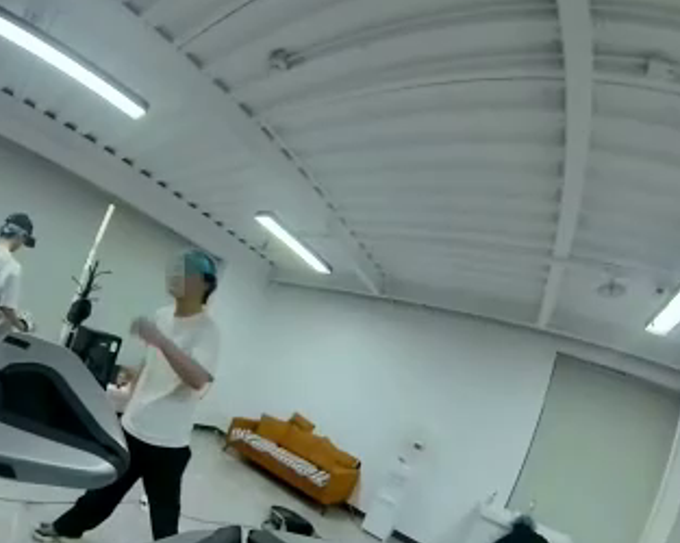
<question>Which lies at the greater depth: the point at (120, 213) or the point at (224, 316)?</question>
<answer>It's the point at (224, 316).</answer>
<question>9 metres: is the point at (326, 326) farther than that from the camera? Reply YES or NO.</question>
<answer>NO</answer>
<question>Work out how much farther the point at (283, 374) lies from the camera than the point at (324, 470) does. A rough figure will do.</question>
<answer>I'd say 1.2 metres.</answer>
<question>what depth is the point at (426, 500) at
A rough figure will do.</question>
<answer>2.9 metres.</answer>
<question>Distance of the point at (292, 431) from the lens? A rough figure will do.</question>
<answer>3.6 metres or so.</answer>
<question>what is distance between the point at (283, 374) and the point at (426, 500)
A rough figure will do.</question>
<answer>Somewhere around 2.3 metres.</answer>
